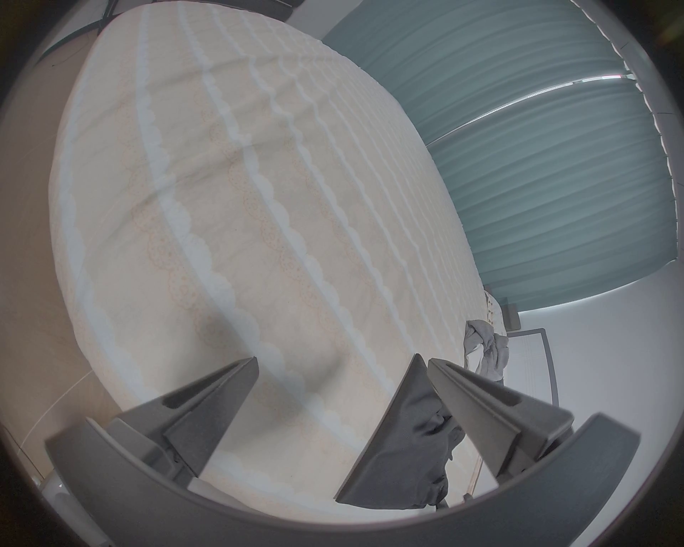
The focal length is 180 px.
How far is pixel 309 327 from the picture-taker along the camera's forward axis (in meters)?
0.148

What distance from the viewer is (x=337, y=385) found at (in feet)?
0.497

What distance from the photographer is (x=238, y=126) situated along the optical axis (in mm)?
134

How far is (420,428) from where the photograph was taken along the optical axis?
0.192 meters

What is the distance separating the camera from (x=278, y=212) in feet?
0.497

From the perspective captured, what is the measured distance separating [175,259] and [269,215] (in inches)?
3.16

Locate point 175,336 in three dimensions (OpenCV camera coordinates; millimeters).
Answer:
(-95, 36, 81)

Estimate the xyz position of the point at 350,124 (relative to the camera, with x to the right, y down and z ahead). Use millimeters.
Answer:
(16, -281, 290)

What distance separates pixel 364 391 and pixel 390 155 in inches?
18.51

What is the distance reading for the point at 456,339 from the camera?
1.396ft

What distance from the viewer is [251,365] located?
8.6 centimetres

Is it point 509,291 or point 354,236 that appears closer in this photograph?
point 354,236

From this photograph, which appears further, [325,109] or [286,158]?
[325,109]

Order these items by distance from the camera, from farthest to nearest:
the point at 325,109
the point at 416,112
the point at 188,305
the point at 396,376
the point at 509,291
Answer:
the point at 509,291, the point at 416,112, the point at 325,109, the point at 396,376, the point at 188,305

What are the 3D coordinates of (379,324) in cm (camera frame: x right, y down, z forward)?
(4.5, 6.1, 21.3)

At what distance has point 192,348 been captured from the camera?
0.086 meters

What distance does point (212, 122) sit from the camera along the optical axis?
11.4cm

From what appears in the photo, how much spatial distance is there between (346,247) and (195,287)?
14.9cm

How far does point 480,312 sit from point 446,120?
1.391m

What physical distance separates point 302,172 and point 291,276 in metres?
0.116

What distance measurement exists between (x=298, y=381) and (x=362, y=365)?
7.7 centimetres

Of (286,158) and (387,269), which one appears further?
(387,269)

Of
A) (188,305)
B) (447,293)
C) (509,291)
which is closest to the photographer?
(188,305)
